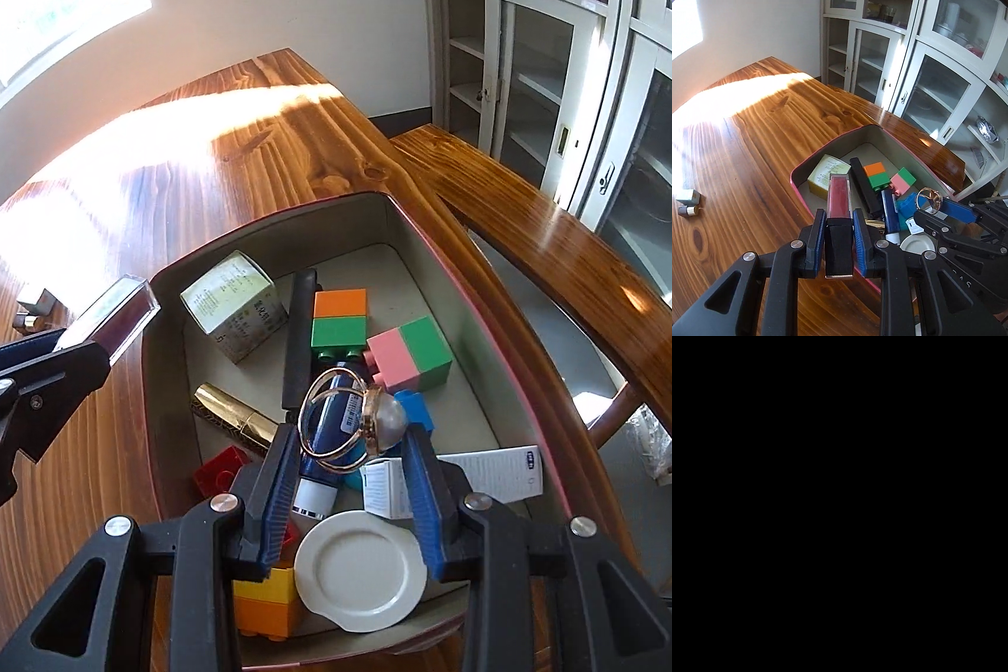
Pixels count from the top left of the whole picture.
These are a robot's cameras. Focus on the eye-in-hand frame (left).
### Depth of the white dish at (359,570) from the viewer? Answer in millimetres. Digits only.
149

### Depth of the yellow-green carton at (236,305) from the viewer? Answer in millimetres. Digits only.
207

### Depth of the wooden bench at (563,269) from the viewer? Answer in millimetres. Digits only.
573

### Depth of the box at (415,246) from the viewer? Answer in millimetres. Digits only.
213

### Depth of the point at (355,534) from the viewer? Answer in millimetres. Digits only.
159

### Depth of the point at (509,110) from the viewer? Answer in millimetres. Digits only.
940

